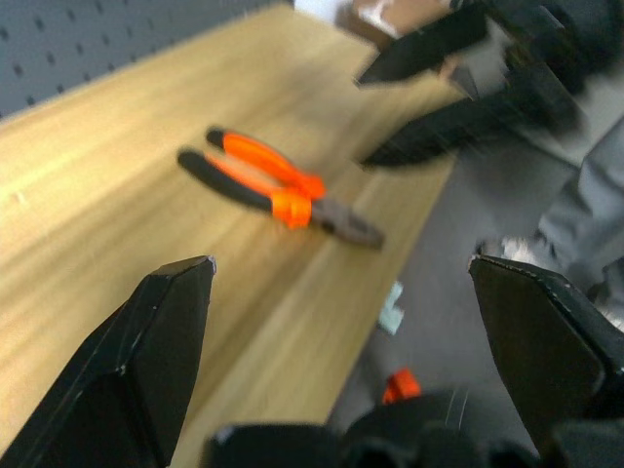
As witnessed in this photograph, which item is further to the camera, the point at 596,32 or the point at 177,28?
the point at 177,28

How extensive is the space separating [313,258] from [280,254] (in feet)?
0.074

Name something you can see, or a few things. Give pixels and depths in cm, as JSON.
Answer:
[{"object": "pliers", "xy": [292, 209], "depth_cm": 25.9}]

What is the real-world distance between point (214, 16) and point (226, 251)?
27.0 cm

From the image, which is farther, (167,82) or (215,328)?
(167,82)

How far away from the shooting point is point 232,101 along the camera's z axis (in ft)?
1.083

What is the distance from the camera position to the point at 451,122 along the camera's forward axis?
147mm

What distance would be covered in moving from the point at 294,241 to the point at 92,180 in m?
0.136

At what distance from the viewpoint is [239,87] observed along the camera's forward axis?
13.59 inches

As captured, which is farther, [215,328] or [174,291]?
[215,328]

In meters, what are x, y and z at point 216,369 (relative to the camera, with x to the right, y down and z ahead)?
(-0.050, 0.070, 0.200)

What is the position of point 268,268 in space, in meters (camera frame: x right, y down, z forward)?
(-0.027, 0.021, 0.243)

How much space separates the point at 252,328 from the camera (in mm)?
218

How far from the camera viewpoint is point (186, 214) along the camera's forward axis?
25.0 centimetres

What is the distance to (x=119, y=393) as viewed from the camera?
0.199ft

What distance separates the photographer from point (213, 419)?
0.607 feet

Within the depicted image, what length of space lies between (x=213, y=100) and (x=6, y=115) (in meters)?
0.143

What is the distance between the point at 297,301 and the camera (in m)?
0.236
